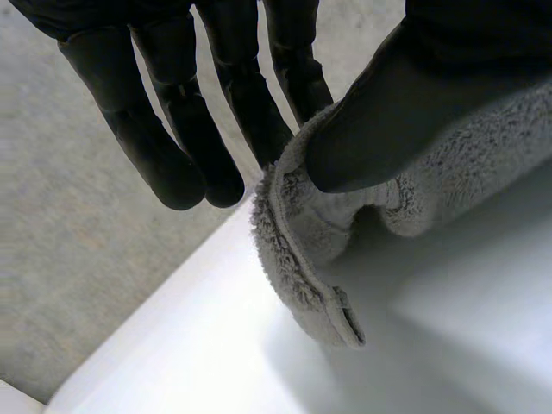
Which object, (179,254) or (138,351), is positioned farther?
(179,254)

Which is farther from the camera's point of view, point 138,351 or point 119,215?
point 119,215

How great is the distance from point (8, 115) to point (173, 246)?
342 mm

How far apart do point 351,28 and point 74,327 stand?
0.831m

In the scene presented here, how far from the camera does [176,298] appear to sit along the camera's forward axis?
0.546 m

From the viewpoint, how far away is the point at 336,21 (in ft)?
2.434

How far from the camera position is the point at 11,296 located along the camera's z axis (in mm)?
565

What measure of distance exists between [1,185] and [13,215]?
52mm

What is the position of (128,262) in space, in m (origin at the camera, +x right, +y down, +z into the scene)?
(-0.277, 0.098, 0.629)

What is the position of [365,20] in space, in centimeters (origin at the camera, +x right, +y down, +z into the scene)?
(20.2, -43.4, 76.9)

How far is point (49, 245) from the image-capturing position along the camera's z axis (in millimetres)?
578

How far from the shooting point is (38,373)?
59.0cm

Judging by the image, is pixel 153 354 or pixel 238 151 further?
pixel 238 151

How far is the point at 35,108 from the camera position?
551 mm

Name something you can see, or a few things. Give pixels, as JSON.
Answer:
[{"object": "towel", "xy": [310, 250]}]

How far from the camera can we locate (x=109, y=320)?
24.64 inches

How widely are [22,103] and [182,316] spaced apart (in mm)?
433

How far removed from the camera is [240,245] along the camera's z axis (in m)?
0.531
